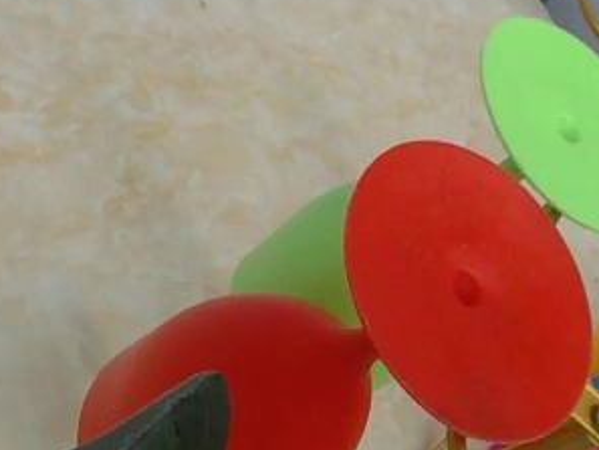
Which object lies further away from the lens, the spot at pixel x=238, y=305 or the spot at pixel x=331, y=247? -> The spot at pixel x=331, y=247
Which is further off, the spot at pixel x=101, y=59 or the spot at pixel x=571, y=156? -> The spot at pixel x=101, y=59
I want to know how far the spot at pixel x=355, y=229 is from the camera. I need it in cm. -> 16.9 cm
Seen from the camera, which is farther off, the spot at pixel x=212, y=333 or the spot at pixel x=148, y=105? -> The spot at pixel x=148, y=105
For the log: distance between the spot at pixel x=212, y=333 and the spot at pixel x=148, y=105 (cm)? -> 38.6 cm
